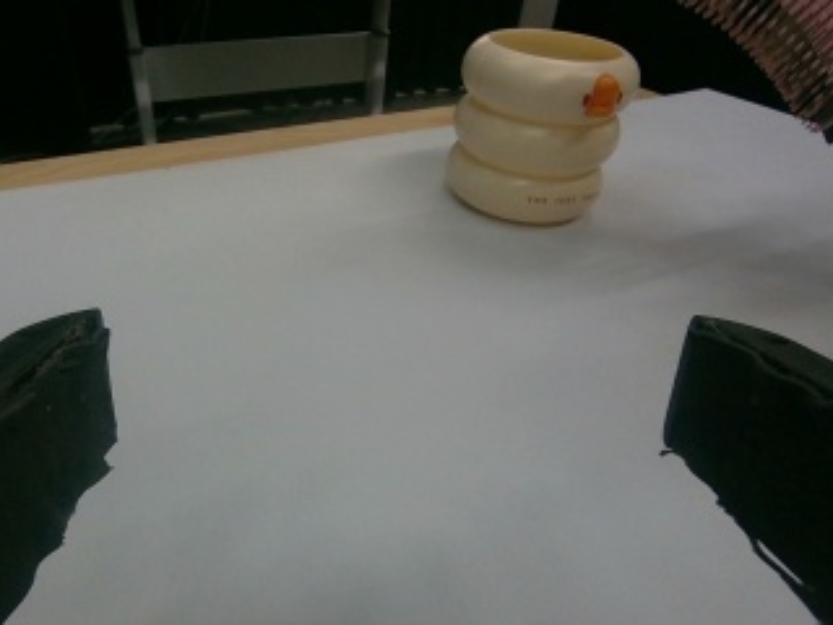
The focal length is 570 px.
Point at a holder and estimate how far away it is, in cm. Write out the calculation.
Position in the image: (542, 123)
Opposite edges: (453, 112), (618, 141)
Size in pixels = √((618 − 453)² + (141 − 112)²) = 168 px
Physical size ≈ 9.9 cm
Distance = focal length × physical size ÷ size in pixels = 570 × 9.9 ÷ 168 = 33.6 cm
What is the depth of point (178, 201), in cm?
36.8
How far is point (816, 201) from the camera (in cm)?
40.8
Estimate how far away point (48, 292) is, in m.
0.286
